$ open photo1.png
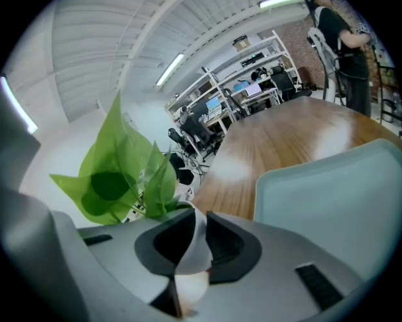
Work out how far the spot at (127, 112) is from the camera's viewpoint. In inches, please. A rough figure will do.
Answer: Approximately 78 inches.
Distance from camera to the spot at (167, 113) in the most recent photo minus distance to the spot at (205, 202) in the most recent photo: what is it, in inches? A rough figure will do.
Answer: It's 113 inches deeper.
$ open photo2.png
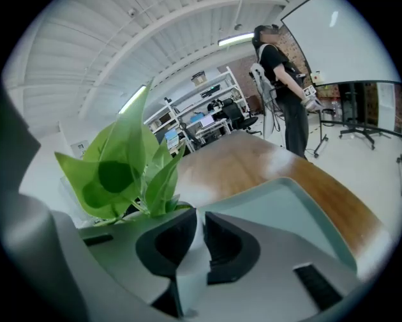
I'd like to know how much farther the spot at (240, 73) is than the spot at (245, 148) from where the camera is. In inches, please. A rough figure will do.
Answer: Depth difference is 127 inches.
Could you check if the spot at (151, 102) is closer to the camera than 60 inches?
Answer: no
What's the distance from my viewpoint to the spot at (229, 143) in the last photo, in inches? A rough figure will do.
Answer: Around 22 inches.
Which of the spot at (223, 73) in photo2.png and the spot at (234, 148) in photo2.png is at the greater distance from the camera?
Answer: The spot at (223, 73) in photo2.png, I'd say.
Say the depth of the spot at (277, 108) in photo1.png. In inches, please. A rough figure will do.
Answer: Looks like 18 inches.
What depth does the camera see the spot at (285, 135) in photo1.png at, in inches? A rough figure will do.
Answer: 10 inches or so.
